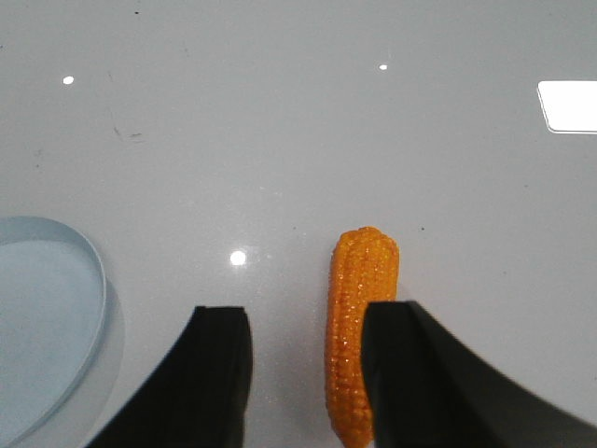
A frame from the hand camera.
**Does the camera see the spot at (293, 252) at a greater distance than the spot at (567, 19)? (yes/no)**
no

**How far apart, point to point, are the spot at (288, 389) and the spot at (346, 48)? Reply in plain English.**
The distance from the spot at (288, 389) to the spot at (346, 48) is 36.0 cm.

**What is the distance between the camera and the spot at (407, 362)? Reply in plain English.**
The spot at (407, 362) lies at roughly 9.3 cm from the camera.

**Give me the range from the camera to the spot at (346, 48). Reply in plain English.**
The range from the camera to the spot at (346, 48) is 49.9 cm.

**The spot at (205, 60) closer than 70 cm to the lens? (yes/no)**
yes

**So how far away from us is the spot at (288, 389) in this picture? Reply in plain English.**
From the lens, the spot at (288, 389) is about 29.7 cm away.

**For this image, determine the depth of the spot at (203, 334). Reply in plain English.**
Judging by eye, the spot at (203, 334) is 10.1 cm from the camera.

